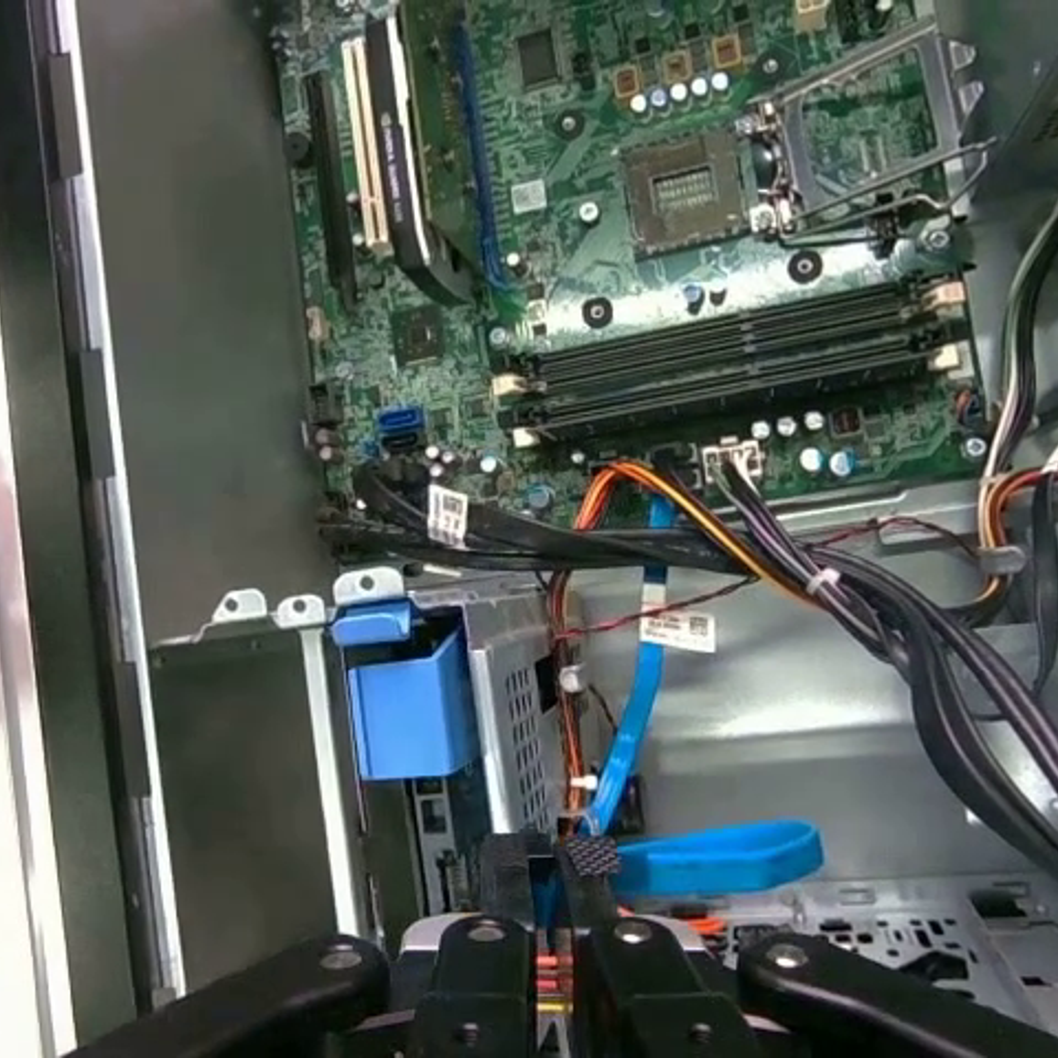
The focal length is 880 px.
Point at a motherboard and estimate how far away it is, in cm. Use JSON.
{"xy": [609, 230], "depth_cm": 33.0}
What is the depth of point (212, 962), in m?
0.239
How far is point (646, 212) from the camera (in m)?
0.325
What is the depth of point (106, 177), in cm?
22.3
